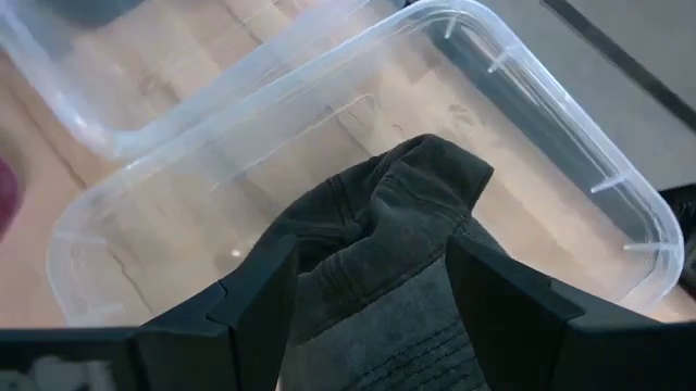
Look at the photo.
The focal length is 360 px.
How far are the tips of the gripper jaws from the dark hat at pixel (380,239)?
8.7 cm

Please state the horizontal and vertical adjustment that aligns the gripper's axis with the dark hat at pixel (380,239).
right by 0.8 cm; down by 3.6 cm

